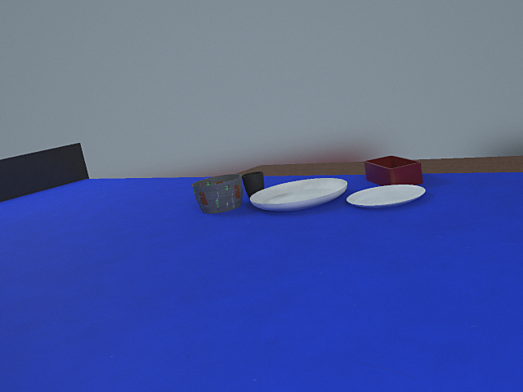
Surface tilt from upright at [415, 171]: 0°
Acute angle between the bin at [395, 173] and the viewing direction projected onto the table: 8°
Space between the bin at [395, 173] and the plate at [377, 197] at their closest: 0.005m
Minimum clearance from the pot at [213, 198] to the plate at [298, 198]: 0.029m
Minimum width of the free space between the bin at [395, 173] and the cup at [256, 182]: 0.219m
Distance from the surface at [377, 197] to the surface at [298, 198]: 0.163m
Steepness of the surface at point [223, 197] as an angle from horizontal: 82°
